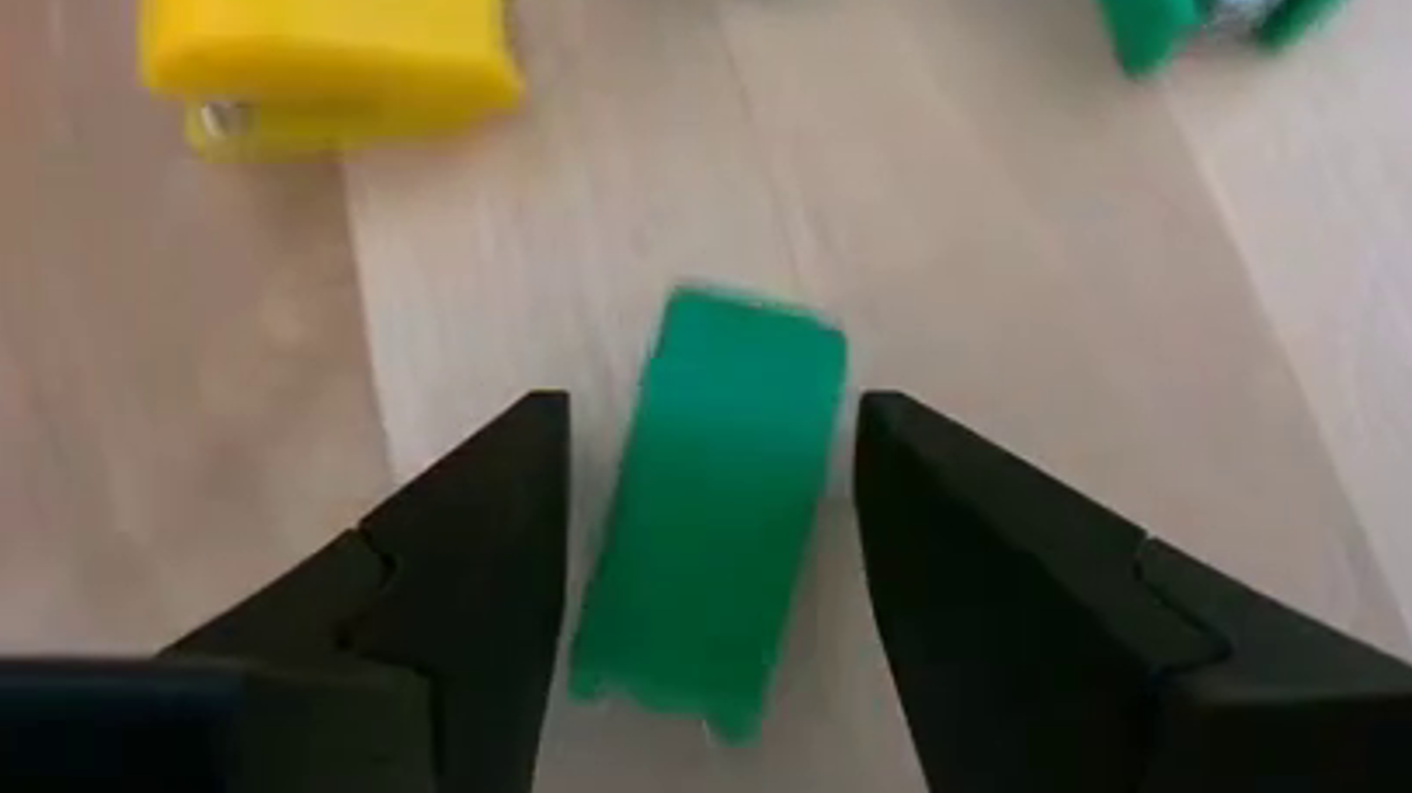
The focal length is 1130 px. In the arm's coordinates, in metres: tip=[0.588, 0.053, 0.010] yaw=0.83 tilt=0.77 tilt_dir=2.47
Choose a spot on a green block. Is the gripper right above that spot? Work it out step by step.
Green block: at (728, 443)
Spot straight below the gripper: (709, 440)
Error right in the image ≈ 0.001 m
Error up in the image ≈ -0.001 m
Image right, in the arm's axes = (cos(yaw), sin(yaw)) = (cos(0.83), sin(0.83)) = (0.675, 0.738)
Image up, in the arm's axes = (-sin(yaw), cos(yaw)) = (-0.738, 0.675)
Move = error right × image right + error up × image up = 0.001 × (0.675, 0.738) + (-0.001) × (-0.738, 0.675) = (0.001, 0.000) m
Target = tip + move = (0.588, 0.053) + (0.001, 0.000) = (0.589, 0.053) m
Distance to move = √(0.001² + 0.000²) = 0.001 m
Lined up (within 0.02 m)? 0.001 < 0.02, so yes
